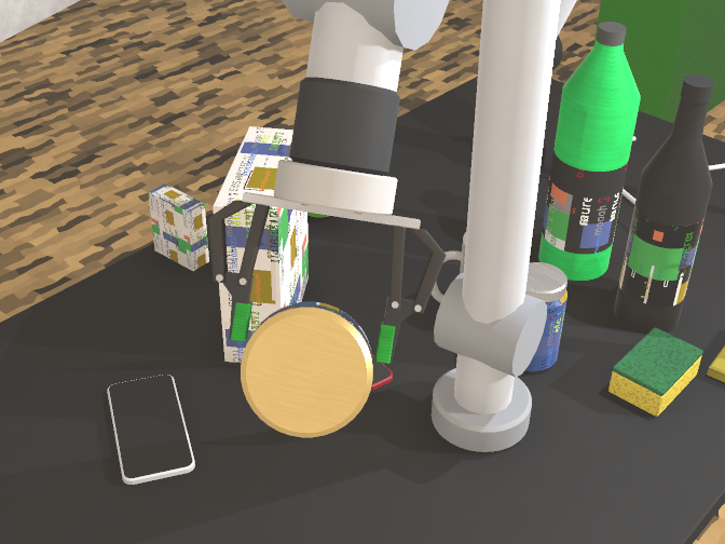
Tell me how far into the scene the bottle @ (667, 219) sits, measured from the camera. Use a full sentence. The bottle @ (667, 219) lies at roughly 109.7 cm from the camera.
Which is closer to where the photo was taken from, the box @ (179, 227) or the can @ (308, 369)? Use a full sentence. Comparing how far the box @ (179, 227) and the can @ (308, 369) are from the camera, the nearer is the can.
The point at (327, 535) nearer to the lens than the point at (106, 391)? yes
